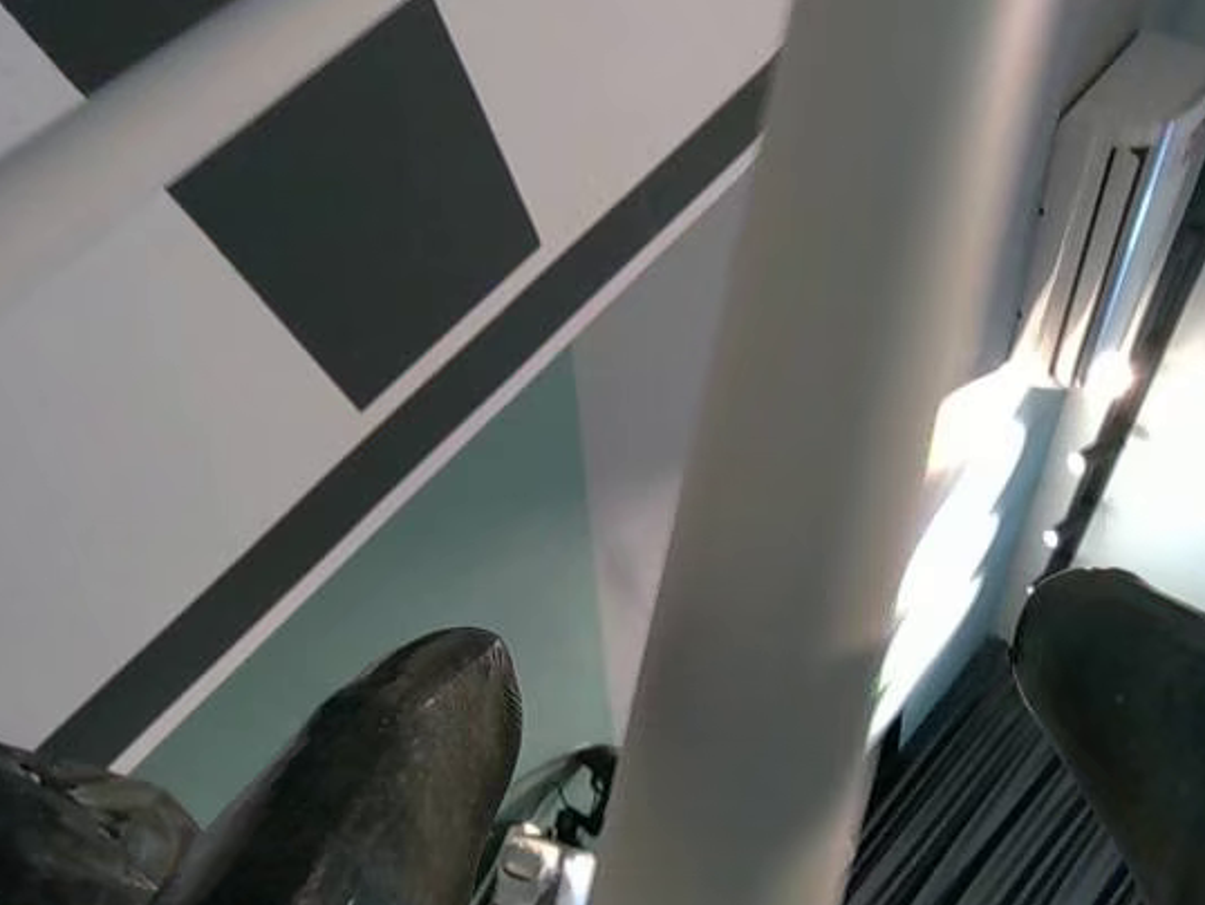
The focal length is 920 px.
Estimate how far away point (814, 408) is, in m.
0.107
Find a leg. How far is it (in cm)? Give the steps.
Location: (841, 442)
Endpoints: (679, 501), (904, 553)
Apparent size = sqrt((904 - 679)^2 + (553 - 501)^2) = 231 px
Physical size ≈ 2.8 cm
Distance = focal length * physical size / apparent size = 920 * 2.8 / 231 = 11.2 cm
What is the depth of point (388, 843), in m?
0.066
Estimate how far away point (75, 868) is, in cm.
45.1
